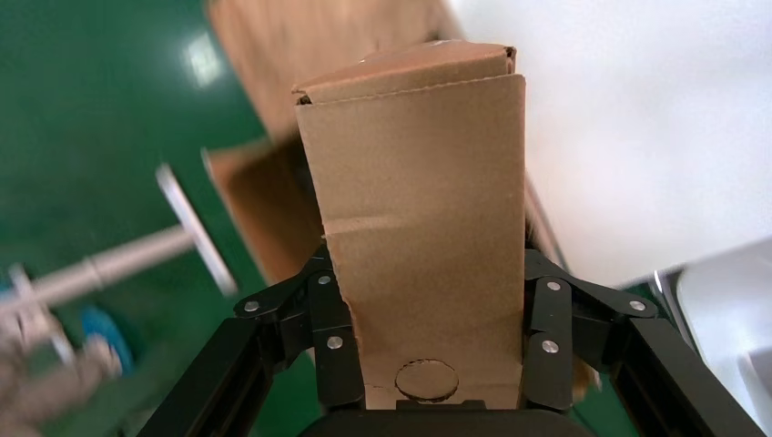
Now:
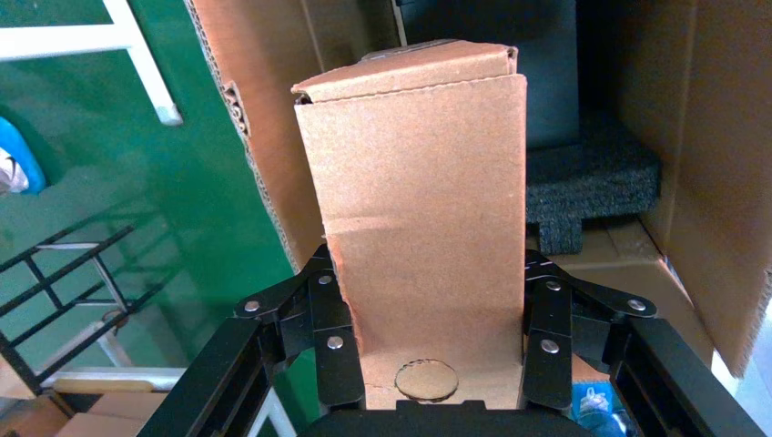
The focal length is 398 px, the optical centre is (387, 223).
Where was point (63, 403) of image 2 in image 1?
out of view
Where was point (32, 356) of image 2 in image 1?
out of view
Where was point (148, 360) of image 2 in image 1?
out of view
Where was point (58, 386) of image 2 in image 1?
out of view
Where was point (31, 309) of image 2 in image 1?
out of view
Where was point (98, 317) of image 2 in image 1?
out of view
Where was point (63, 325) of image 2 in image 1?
out of view
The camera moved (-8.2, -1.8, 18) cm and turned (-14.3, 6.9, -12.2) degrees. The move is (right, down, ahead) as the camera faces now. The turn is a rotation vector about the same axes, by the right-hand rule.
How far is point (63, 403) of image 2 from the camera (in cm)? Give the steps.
Match in image 1: out of view, so can't triangulate
Depth: about 130.5 cm
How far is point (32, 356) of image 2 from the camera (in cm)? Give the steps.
Match in image 1: out of view, so can't triangulate
Depth: about 158.4 cm
